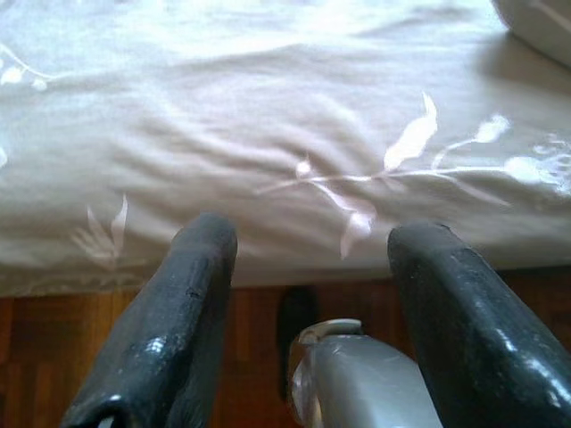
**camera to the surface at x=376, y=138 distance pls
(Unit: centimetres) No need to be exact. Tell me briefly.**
From where the picture was taken, the surface at x=376, y=138 is about 26 cm away.

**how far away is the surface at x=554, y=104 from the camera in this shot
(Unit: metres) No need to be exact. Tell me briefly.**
The surface at x=554, y=104 appears at a camera distance of 0.26 m.

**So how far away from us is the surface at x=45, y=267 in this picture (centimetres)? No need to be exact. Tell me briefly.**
The distance from the camera to the surface at x=45, y=267 is 29 cm.

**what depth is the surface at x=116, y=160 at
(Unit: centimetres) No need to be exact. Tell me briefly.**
From the viewpoint of this photo, the surface at x=116, y=160 is 25 cm away.

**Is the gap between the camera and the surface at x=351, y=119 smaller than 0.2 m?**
No

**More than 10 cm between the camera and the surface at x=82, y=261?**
Yes

